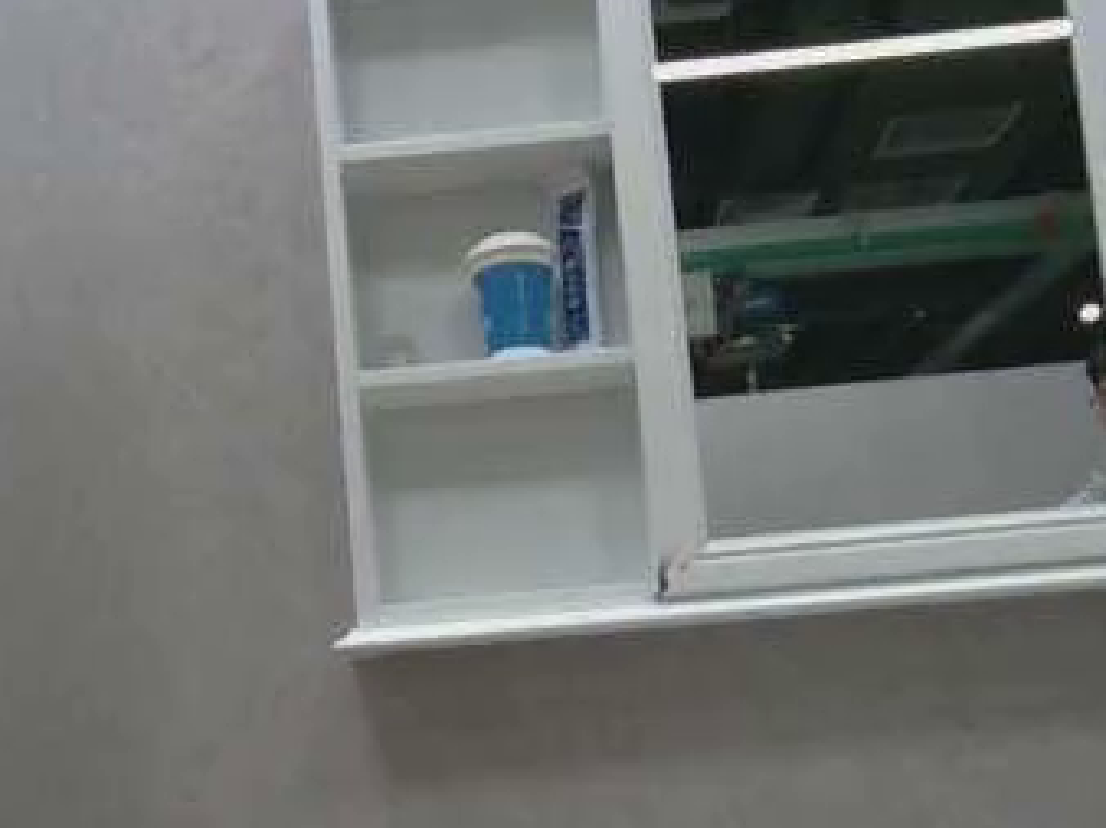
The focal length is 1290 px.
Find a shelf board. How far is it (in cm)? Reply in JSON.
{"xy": [557, 371], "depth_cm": 121.0}
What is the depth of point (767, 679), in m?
1.252
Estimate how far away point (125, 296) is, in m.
1.332
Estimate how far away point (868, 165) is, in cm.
120.5
